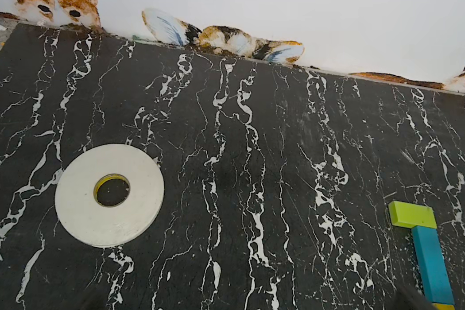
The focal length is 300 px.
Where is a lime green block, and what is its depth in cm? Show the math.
Position in the image: (410, 215)
Edge pixels: (390, 212), (435, 219)
Span in the image = √((435 - 390)² + (219 - 212)²) = 46 px
Actual span ≈ 6.5 cm
Distance from the camera = focal length × actual span / span in the image = 300 × 6.5 / 46 = 42.4 cm
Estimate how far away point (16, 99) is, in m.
0.409
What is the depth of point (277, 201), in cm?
40.4
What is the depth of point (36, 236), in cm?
32.8
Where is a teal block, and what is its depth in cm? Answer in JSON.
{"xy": [425, 237], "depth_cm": 39.9}
